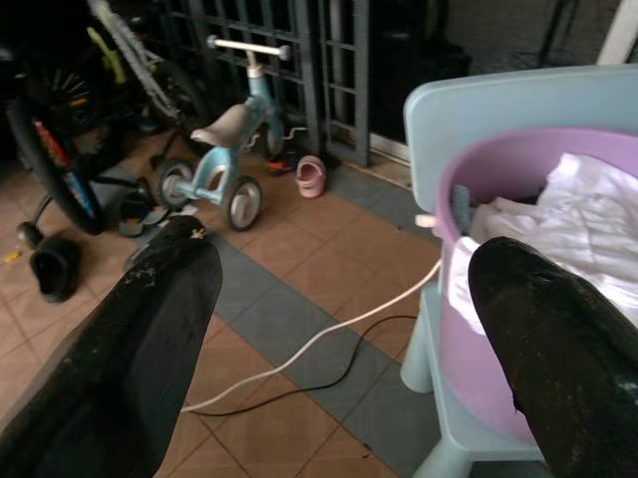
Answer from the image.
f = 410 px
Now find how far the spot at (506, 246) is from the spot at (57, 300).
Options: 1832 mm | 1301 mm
1301 mm
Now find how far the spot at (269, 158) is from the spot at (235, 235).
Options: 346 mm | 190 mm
346 mm
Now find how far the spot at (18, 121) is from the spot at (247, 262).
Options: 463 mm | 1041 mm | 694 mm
694 mm
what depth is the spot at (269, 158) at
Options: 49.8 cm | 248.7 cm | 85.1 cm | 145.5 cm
145.5 cm
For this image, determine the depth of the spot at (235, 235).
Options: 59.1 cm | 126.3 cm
126.3 cm
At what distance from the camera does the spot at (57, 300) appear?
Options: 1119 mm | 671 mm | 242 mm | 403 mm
1119 mm
